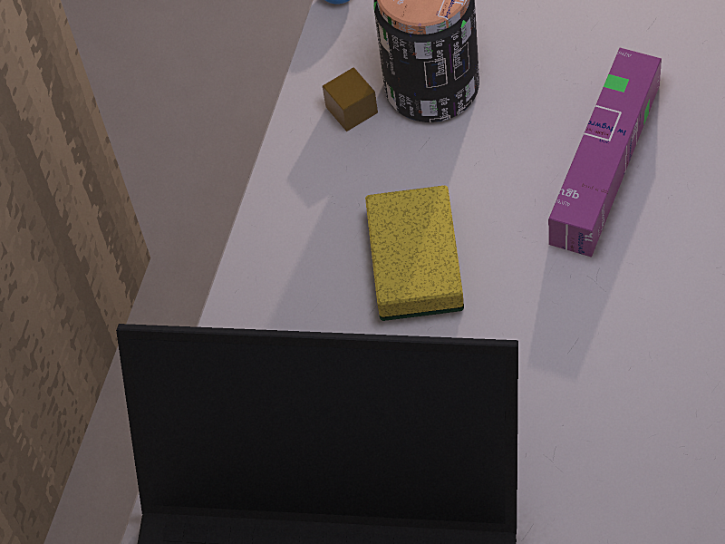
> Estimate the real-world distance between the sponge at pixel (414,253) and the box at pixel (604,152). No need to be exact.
0.2 meters
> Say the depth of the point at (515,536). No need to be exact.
1.5 meters
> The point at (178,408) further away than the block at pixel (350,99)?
Nope
